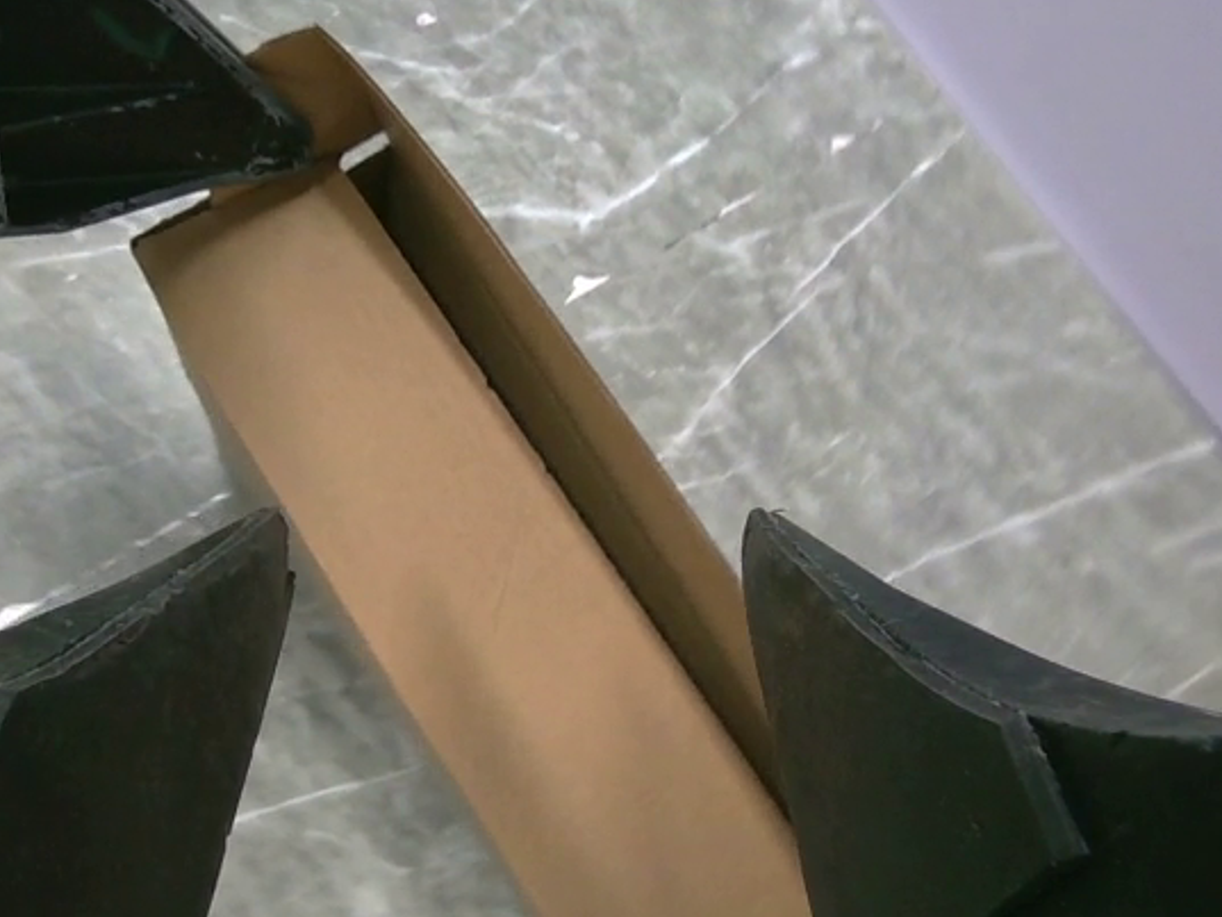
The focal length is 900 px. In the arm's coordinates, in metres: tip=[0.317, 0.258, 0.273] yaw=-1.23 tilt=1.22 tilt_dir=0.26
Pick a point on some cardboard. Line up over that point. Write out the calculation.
Cardboard: pixel (524, 574)
Spot straight below the gripper: (459, 595)
Error right in the image ~ 0.016 m
Error up in the image ~ 0.005 m
Image right, in the arm's axes = (cos(yaw), sin(yaw)) = (cos(-1.23), sin(-1.23)) = (0.334, -0.942)
Image up, in the arm's axes = (-sin(yaw), cos(yaw)) = (0.942, 0.334)
Move = error right * image right + error up * image up = 0.016 * (0.334, -0.942) + 0.005 * (0.942, 0.334) = (0.010, -0.013) m
New position = tip + move = (0.317, 0.258) + (0.010, -0.013) = (0.327, 0.245) m
Length of the move = sqrt(0.010**2 + (-0.013)**2) = 0.016 m
Lined up before moving (within 0.02 m)? 0.016 < 0.02, so yes
